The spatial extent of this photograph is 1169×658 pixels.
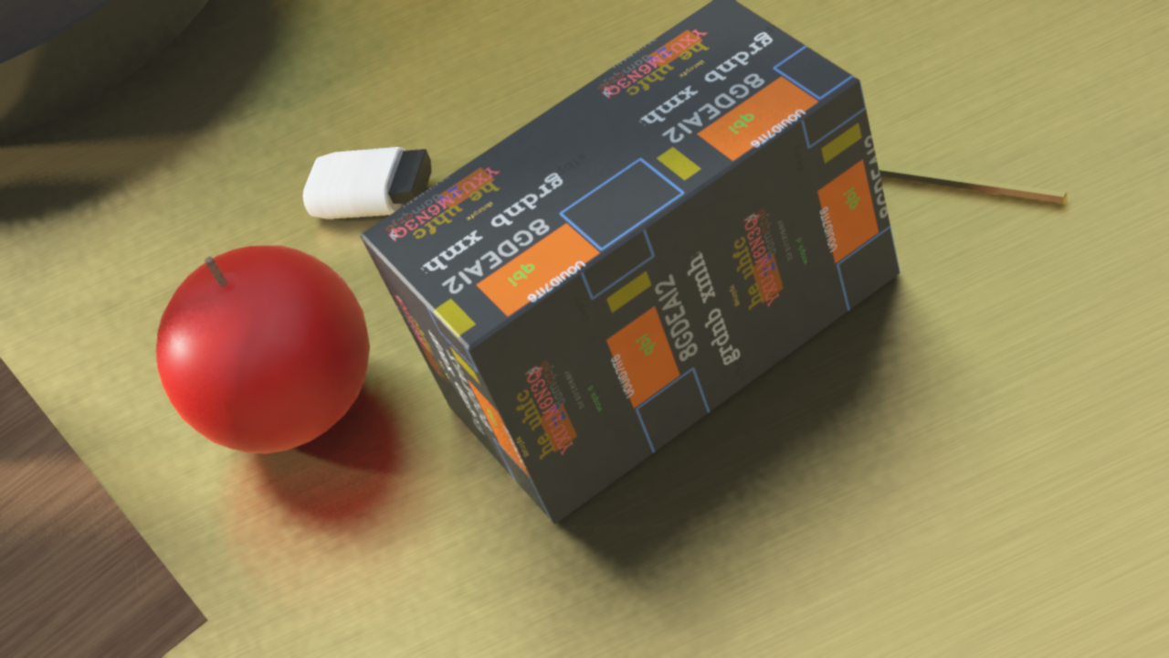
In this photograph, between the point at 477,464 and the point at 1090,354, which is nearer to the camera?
the point at 1090,354

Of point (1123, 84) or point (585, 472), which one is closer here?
point (585, 472)

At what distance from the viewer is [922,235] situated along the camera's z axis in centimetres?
51.5

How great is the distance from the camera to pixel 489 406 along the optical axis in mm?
452

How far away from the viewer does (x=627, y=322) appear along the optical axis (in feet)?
1.49

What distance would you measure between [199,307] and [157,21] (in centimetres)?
22.5

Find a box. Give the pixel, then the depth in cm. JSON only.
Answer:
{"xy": [642, 249], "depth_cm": 44.2}

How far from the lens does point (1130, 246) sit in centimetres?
49.0

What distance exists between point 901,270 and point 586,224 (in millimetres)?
113

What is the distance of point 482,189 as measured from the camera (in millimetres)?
465

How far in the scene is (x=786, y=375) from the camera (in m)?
0.49

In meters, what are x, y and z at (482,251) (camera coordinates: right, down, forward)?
(-0.026, -0.020, 0.448)

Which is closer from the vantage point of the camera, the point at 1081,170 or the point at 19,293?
the point at 1081,170

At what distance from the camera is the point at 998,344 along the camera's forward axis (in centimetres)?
47.9

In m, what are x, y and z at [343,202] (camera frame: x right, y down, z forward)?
(-0.081, -0.043, 0.584)

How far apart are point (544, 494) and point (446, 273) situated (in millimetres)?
69

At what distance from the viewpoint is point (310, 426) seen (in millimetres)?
504

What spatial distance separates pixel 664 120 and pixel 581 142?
0.02m
